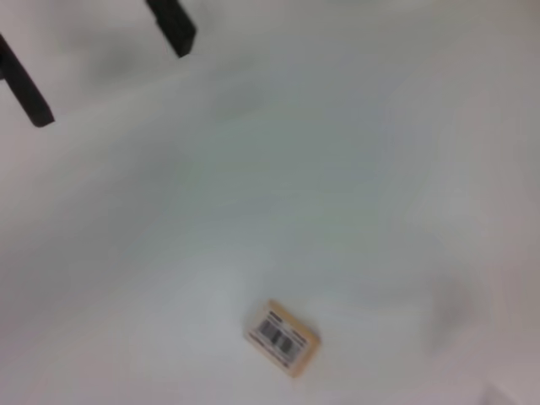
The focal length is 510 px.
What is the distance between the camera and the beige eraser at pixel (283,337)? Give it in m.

approximately 0.252m

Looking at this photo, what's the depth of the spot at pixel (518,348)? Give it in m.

approximately 0.242m

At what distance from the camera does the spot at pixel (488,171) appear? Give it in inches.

approximately 10.4in

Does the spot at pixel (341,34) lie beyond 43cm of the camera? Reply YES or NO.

NO

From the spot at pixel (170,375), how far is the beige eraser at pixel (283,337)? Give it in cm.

approximately 5.8cm

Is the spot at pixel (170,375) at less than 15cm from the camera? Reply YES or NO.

NO

